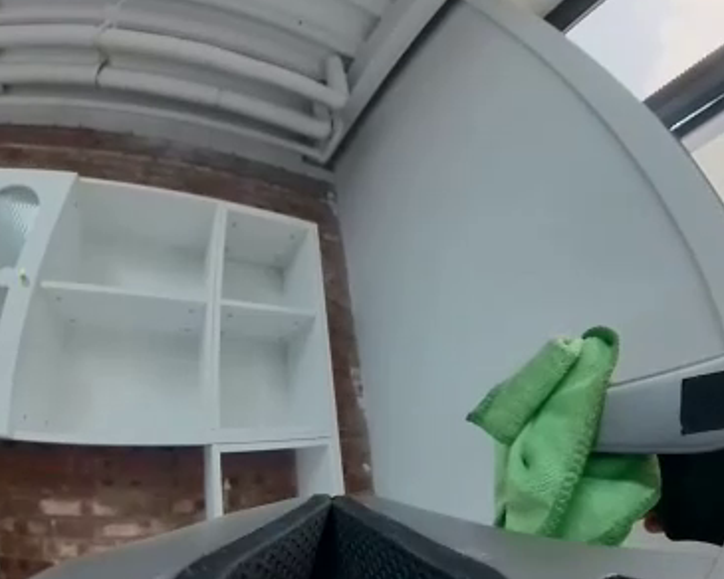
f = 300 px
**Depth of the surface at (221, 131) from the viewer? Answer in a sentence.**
The z-distance from the camera to the surface at (221, 131) is 125 cm.

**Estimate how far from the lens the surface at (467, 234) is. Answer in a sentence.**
Looking through the camera, the surface at (467, 234) is about 91 cm away.

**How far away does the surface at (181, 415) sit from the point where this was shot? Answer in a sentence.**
The estimated depth of the surface at (181, 415) from the camera is 68 cm.

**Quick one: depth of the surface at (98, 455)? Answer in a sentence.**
In this image, the depth of the surface at (98, 455) is roughly 54 cm.

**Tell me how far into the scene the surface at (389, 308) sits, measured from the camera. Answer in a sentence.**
The depth of the surface at (389, 308) is 112 cm.

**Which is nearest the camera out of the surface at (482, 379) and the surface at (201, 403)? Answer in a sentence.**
Comparing the surface at (482, 379) and the surface at (201, 403), the smaller distance from the camera belongs to the surface at (201, 403).

